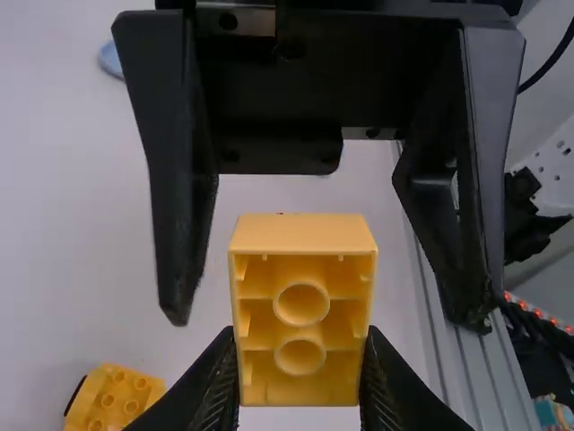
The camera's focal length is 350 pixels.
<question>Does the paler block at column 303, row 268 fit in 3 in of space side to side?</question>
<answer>yes</answer>
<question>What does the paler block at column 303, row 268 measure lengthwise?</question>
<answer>1.9 in</answer>
